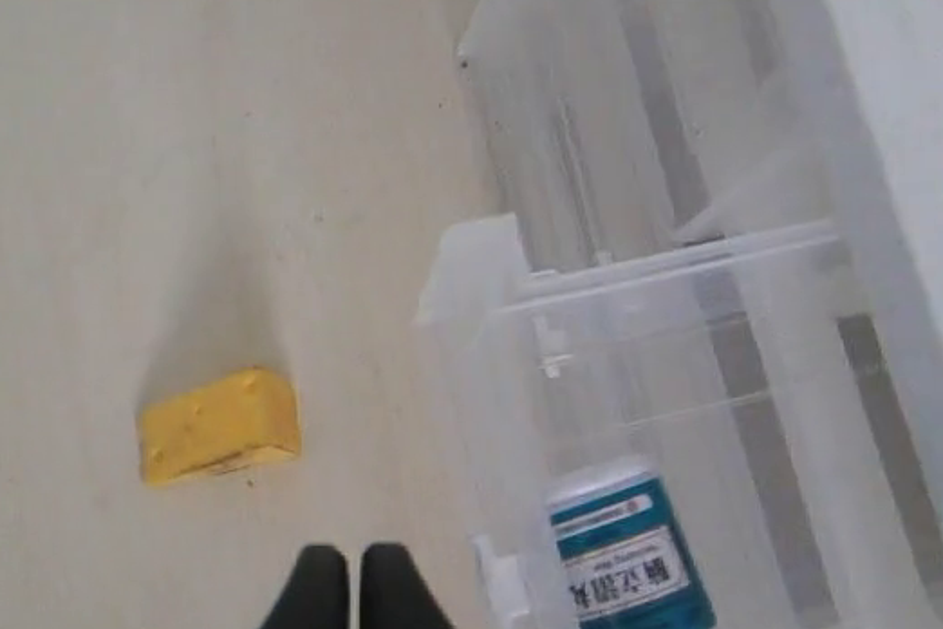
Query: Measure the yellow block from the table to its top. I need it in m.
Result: about 0.045 meters
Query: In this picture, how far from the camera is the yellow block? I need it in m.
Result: about 0.370 meters
